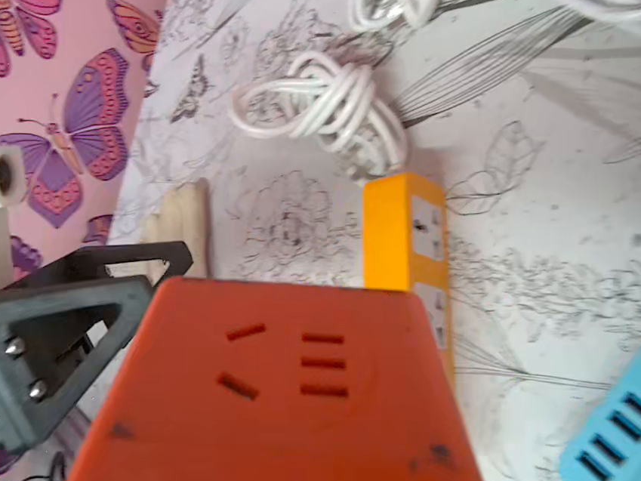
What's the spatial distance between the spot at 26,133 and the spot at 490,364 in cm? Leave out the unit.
65.5
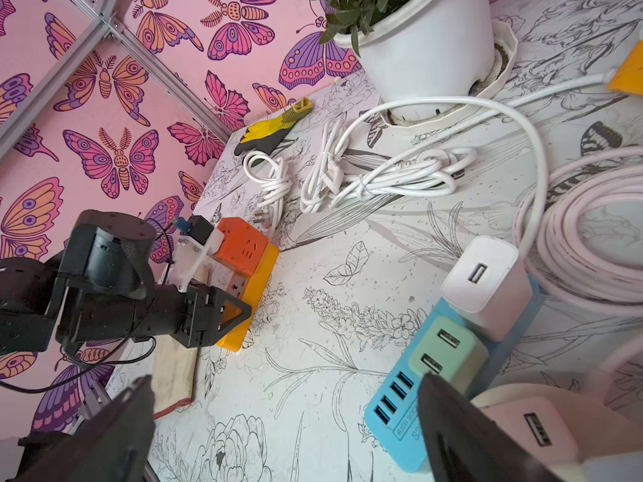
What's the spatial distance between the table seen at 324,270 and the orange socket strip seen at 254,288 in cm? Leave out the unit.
11.2
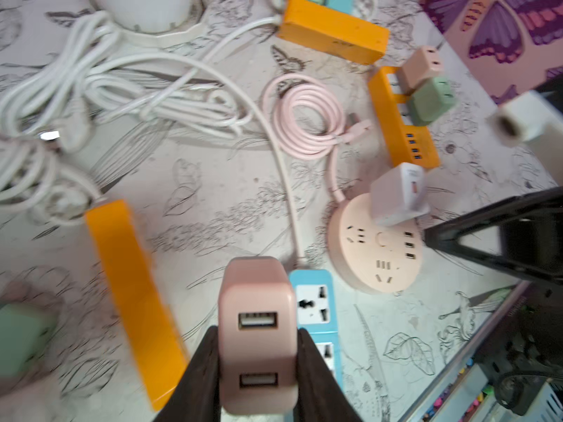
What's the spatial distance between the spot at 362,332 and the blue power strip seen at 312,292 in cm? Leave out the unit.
8.7
